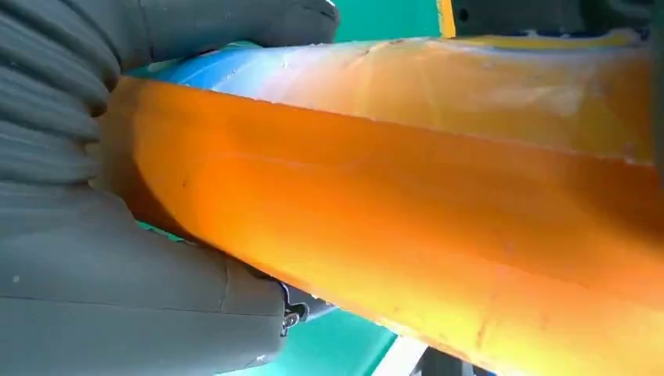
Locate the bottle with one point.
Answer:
(408, 211)

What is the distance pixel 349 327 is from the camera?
52.5 cm

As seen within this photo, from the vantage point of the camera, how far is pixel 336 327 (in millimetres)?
494

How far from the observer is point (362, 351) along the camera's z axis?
0.602 metres

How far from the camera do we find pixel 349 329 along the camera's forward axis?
528 mm
